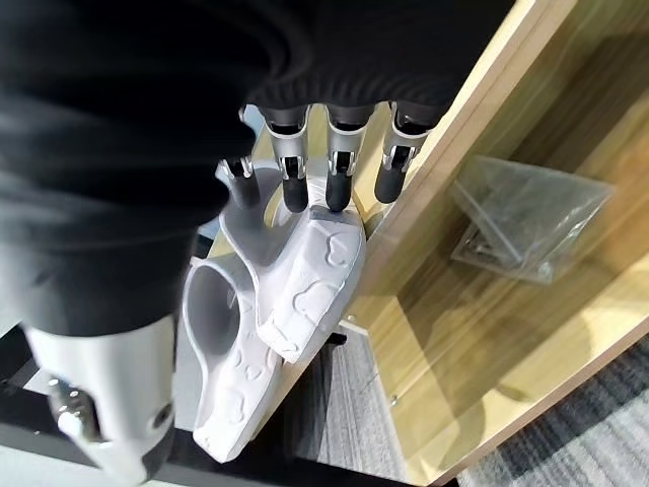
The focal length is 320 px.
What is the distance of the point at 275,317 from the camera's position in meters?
0.164

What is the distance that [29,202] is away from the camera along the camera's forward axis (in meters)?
0.047

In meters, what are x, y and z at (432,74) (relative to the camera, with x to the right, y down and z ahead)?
(0.027, -0.041, 0.071)

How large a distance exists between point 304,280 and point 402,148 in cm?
7.4

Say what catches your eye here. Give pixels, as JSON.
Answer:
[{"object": "clear plastic bag", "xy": [511, 217]}]

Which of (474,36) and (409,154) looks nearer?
(474,36)

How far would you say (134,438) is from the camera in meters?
0.076

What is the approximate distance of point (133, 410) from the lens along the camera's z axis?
7.2 cm

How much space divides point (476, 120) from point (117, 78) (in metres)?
0.140

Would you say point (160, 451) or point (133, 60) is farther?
point (160, 451)

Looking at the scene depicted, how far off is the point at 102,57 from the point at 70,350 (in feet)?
0.168

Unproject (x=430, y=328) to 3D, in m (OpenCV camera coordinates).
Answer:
(0.189, 0.108, 0.501)

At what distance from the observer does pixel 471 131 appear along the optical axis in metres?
0.141

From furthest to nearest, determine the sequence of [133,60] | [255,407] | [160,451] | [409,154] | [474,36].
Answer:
[255,407]
[409,154]
[160,451]
[474,36]
[133,60]

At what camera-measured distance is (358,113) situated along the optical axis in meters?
0.116

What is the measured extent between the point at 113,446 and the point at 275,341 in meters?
0.096

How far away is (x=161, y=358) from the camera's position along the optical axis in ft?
0.238

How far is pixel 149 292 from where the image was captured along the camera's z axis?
2.40 inches
